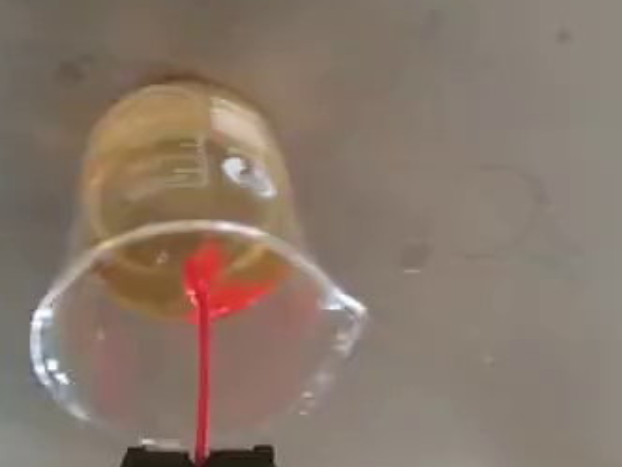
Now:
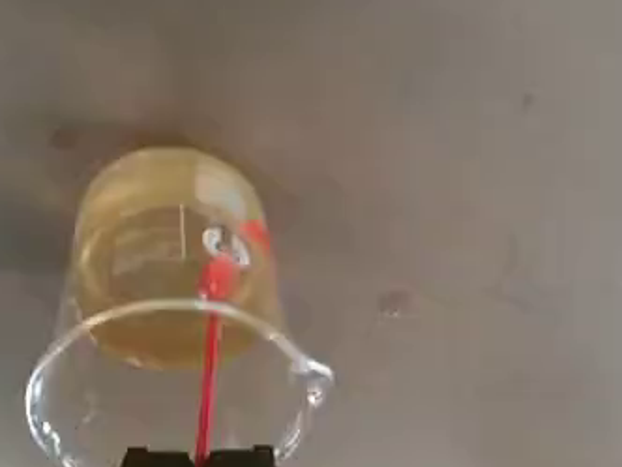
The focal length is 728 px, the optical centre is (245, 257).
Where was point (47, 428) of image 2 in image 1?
[53, 366]
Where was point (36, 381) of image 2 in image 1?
[45, 309]
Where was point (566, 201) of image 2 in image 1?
[591, 149]
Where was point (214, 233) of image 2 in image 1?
[234, 161]
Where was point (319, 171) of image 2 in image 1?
[337, 113]
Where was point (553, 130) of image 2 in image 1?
[580, 70]
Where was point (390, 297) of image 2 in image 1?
[407, 251]
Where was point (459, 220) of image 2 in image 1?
[481, 168]
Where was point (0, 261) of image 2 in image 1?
[2, 209]
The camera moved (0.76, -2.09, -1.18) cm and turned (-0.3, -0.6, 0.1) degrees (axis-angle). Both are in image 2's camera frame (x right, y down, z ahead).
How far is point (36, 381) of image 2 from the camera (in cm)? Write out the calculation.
Same point in image 1: (45, 309)
Lens distortion: small
With the camera's turn undone = (45, 309) rotated by (0.3, 0.6, -0.1) degrees = (53, 305)
Disparity in y = 305 - 381 = -76 px
Pixels from centre = 305 - 257 = 48 px
Depth = (focal length · move down - pixels from centre · move ahead) / disparity = (728 · (-2.09) - 48 · (-1.18)) / (-76) = (-1521.52 - (-56.64)) / (-76) = -1464.88 / (-76) = 19.3 cm
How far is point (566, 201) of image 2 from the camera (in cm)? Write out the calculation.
Same point in image 1: (591, 149)
Lens distortion: small
With the camera's turn undone = (591, 149) rotated by (0.3, 0.6, -0.1) degrees = (600, 144)
Disparity in y = 144 - 201 = -57 px
Pixels from centre = 144 - 257 = -113 px
Depth = (focal length · move down - pixels from centre · move ahead) / disparity = (728 · (-2.09) - (-113) · (-1.18)) / (-57) = (-1521.52 - 133.34) / (-57) = -1654.86 / (-57) = 29.0 cm
